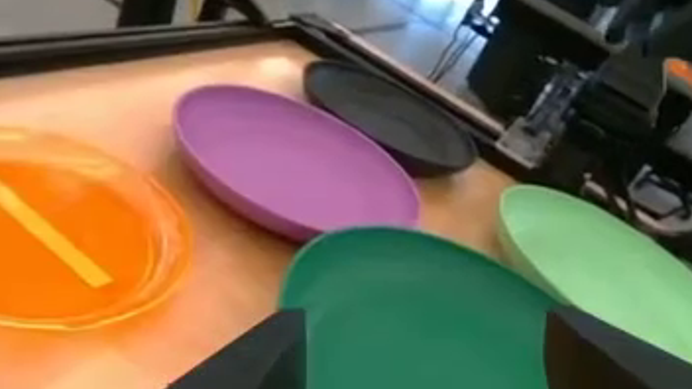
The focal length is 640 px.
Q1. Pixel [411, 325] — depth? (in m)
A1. From where the picture was taken, pixel [411, 325] is about 0.391 m away.

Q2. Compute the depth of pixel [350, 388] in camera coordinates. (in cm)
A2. The range from the camera to pixel [350, 388] is 32.1 cm.

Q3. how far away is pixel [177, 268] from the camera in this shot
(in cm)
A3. The estimated depth of pixel [177, 268] from the camera is 34.4 cm.

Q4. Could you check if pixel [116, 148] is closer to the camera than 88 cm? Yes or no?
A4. yes

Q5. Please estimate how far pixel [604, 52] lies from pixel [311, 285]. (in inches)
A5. The distance from pixel [604, 52] to pixel [311, 285] is 34.9 in.

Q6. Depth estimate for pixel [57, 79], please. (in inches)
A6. From the viewpoint of this photo, pixel [57, 79] is 18.2 in away.

